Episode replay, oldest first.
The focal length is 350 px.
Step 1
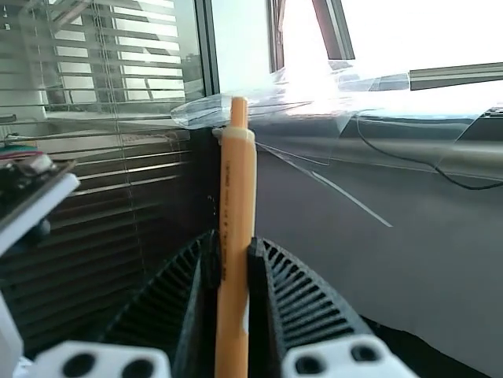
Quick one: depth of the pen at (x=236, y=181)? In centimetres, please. 13.0 centimetres
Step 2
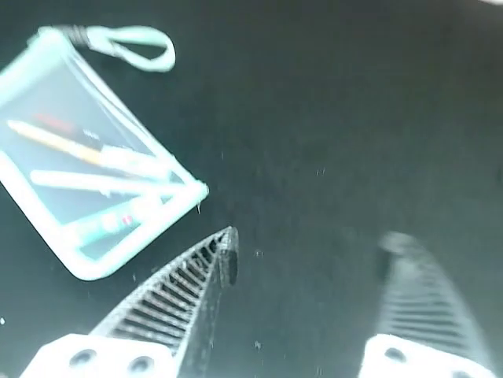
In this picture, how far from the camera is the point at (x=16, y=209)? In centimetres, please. 32.7 centimetres
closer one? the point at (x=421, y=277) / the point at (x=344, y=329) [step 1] the point at (x=344, y=329)
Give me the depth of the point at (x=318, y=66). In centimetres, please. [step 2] 37.7 centimetres
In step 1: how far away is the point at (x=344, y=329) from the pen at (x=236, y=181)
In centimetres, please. 6.4 centimetres
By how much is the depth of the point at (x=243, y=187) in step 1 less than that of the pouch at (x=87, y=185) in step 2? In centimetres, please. 20.5 centimetres
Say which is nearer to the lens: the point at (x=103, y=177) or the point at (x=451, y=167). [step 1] the point at (x=451, y=167)
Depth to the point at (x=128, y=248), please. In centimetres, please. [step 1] 63.7 centimetres
